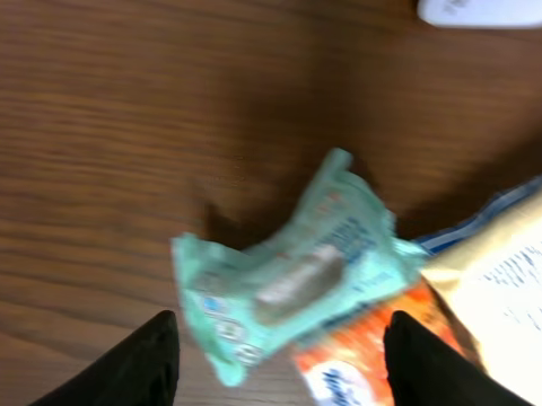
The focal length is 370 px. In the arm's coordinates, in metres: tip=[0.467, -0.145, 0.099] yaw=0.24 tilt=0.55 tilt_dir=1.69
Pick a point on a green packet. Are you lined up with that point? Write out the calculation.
Green packet: pixel (260, 292)
Where the gripper would land: (265, 293)
Gap right in the picture ~ -0.003 m
Gap up in the picture ~ 0.001 m
Picture right, in the arm's axes = (cos(yaw), sin(yaw)) = (cos(0.24), sin(0.24)) = (0.971, 0.238)
Picture up, in the arm's axes = (-sin(yaw), cos(yaw)) = (-0.238, 0.971)
Move = gap right * picture right + gap up * picture up = -0.003 * (0.971, 0.238) + 0.001 * (-0.238, 0.971) = (-0.003, 0.000) m
Target = tip + move = (0.467, -0.145) + (-0.003, 0.000) = (0.464, -0.145) m
Distance to move = sqrt((-0.003)**2 + 0.000**2) = 0.003 m
Lined up (within 0.02 m)? 0.003 < 0.02, so yes
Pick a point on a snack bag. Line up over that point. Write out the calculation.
Snack bag: pixel (340, 362)
Where the gripper would land: (265, 293)
Gap right in the picture ~ 0.035 m
Gap up in the picture ~ -0.032 m
Picture right, in the arm's axes = (cos(yaw), sin(yaw)) = (cos(0.24), sin(0.24)) = (0.971, 0.238)
Picture up, in the arm's axes = (-sin(yaw), cos(yaw)) = (-0.238, 0.971)
Move = gap right * picture right + gap up * picture up = 0.035 * (0.971, 0.238) + (-0.032) * (-0.238, 0.971) = (0.042, -0.023) m
Target = tip + move = (0.467, -0.145) + (0.042, -0.023) = (0.509, -0.168) m
Distance to move = sqrt(0.042**2 + (-0.023)**2) = 0.048 m
Lined up before the move (within 0.02 m)? 0.048 >= 0.02, so no
